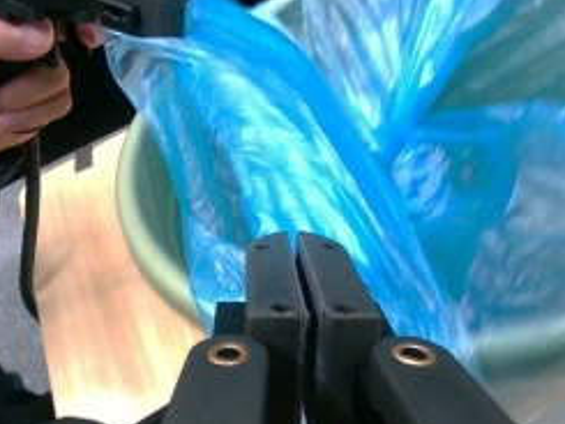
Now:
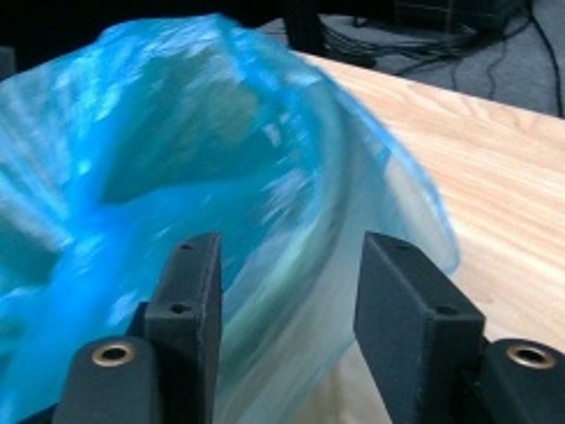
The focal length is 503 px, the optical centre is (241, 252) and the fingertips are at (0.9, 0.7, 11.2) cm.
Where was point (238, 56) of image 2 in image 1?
out of view
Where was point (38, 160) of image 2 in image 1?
[361, 59]
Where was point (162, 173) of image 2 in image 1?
[497, 100]
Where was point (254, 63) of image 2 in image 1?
out of view
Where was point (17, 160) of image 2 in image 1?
[337, 54]
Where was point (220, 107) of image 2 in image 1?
out of view
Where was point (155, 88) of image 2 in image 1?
[533, 4]
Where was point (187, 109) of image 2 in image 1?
[562, 33]
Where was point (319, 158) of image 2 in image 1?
out of view
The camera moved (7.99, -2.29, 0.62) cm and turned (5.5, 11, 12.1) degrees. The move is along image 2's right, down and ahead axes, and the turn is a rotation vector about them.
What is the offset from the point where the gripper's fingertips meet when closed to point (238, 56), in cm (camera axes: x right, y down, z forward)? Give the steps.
In image 1: out of view, so can't triangulate
Depth by eye ≈ 18.1 cm
Right of the camera = (x - centre x) × depth / focal length = (238 - 241) × 18.1 / 503 = -0.1 cm
Down from the camera = (y - centre y) × depth / focal length = (56 - 252) × 18.1 / 503 = -7.1 cm
Offset = (right, down, depth) - fingertips = (-0.1, -7.1, 18.1) - (0.9, 0.7, 11.2) = (-1.0, -7.8, 6.9) cm
Would the fingertips close on that exact spot? no
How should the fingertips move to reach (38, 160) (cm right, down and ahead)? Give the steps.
In image 1: (361, 59)
Lens distortion: small
Corrected for the turn = (361, 59) rotated by (-5.5, -11, -12.1) degrees = (225, 106)
Parallax in x = 225 - 38 = 187 px
Pixels from centre = 225 - 241 = -16 px
Depth = (focal length × move right - pixels from centre × move ahead) / parallax = (503 × 7.99 - (-16) × 0.62) / 187 = (4018.97 - (-9.92)) / 187 = 4028.89 / 187 = 21.5 cm
Right of the camera = (x - centre x) × depth / focal length = (38 - 241) × 21.5 / 503 = -8.7 cm
Down from the camera = (y - centre y) × depth / focal length = (160 - 252) × 21.5 / 503 = -3.9 cm
Offset = (right, down, depth) - fingertips = (-8.7, -3.9, 21.5) - (0.9, 0.7, 11.2) = (-9.6, -4.6, 10.3) cm
Would the fingertips close on that exact spot? no
